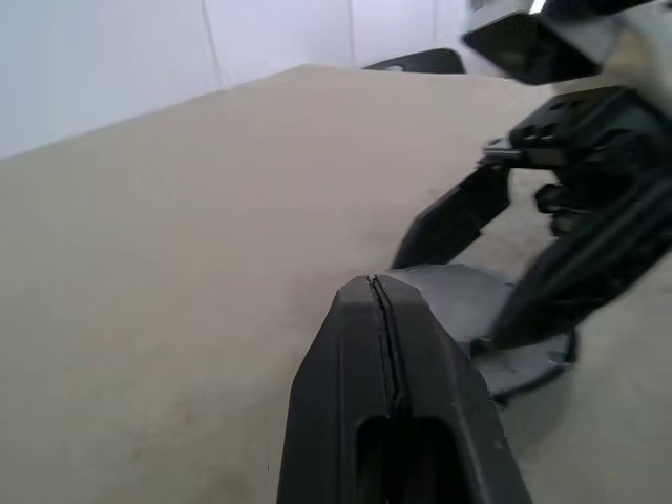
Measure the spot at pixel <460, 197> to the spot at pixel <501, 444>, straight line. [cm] 14.7 cm
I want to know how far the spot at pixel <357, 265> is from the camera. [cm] 26.0 cm
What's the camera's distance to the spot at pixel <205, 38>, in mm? 713 mm
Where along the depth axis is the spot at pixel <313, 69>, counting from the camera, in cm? 87.5 cm
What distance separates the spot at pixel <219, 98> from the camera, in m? 0.727 m
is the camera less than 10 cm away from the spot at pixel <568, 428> nope
